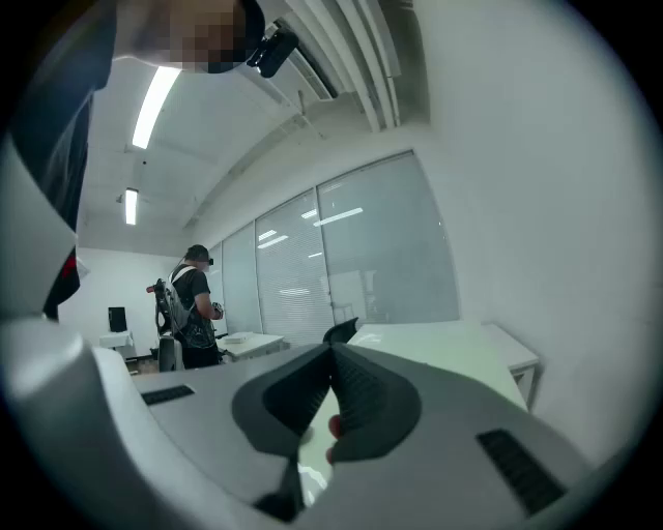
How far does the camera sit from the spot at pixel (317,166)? The depth at the spot at pixel (317,166) is 165 cm.
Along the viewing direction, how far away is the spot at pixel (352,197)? The depth at the spot at pixel (352,197) is 143 cm.
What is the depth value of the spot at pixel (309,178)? Along the camera's viewing axis, the spot at pixel (309,178) is 169 cm out.
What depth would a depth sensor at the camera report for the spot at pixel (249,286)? In this image, the depth of the spot at pixel (249,286) is roughly 208 cm.
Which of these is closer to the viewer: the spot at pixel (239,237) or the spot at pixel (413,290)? The nearer to the camera, of the spot at pixel (239,237) and the spot at pixel (413,290), is the spot at pixel (413,290).
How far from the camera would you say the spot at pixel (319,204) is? Along the camera's viewing axis, the spot at pixel (319,204) is 161 cm out.
